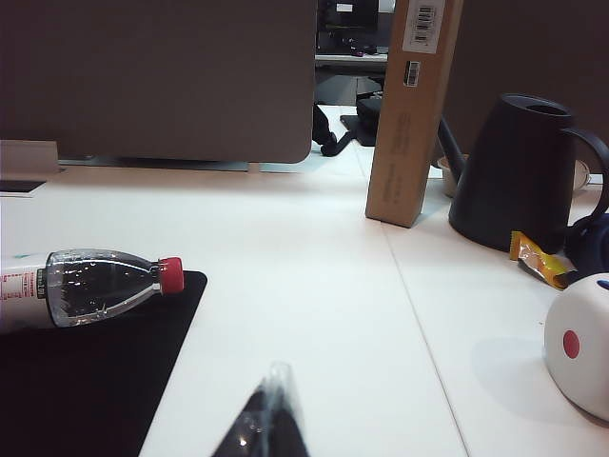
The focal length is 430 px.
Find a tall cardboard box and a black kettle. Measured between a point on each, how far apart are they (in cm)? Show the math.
Tall cardboard box: pixel (411, 105), depth ≈ 53.3 cm
Black kettle: pixel (514, 171), depth ≈ 51.6 cm
Offset across the image ≈ 14.5 cm
Depth offset = 53.3 - 51.6 = 1.7 cm
Straight-line distance = sqrt(offset across the image^2 + depth offset^2) = sqrt(14.5^2 + 1.7^2) = 14.6 cm
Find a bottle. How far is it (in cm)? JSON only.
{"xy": [101, 286], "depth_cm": 35.6}
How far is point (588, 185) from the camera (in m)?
0.790
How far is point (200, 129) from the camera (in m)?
0.736
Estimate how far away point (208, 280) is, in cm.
45.1
